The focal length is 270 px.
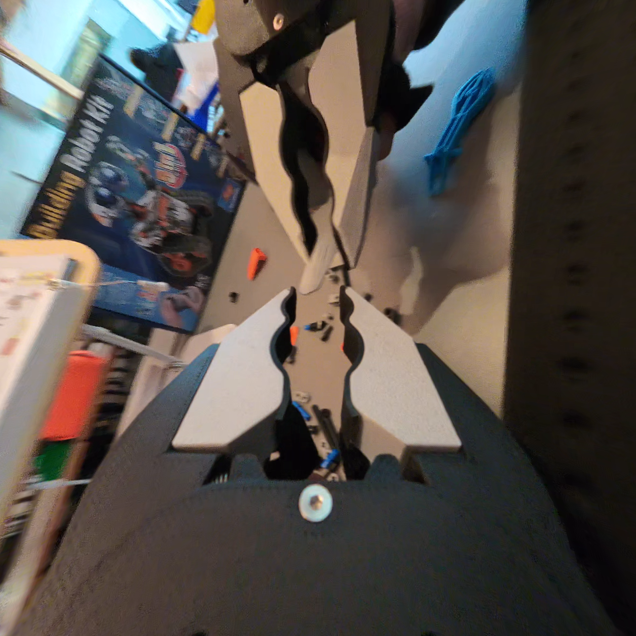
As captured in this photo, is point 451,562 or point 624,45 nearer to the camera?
point 451,562

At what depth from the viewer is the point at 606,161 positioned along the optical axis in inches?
4.83

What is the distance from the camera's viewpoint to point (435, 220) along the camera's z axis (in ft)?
0.65

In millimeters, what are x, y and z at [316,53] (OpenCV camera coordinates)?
(-1, -127, 129)

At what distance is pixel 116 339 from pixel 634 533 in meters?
0.41

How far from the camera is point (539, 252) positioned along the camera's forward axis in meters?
0.13

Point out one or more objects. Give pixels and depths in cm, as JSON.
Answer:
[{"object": "dark blue printed box", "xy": [137, 192], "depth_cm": 37.8}]

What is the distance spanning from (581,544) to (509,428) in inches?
1.61

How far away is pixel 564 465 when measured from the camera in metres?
0.10

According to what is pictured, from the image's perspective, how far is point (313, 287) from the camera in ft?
0.45

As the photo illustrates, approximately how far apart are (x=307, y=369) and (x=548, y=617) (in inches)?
8.22

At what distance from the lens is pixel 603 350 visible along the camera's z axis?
0.344 ft

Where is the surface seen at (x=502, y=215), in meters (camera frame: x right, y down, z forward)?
(0.115, -0.064, 0.166)

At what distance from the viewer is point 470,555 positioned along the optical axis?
0.141 ft

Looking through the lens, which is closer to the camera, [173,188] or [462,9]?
[462,9]

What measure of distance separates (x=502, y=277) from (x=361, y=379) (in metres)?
0.13

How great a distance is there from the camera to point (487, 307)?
0.514 feet

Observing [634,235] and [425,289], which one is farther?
[425,289]
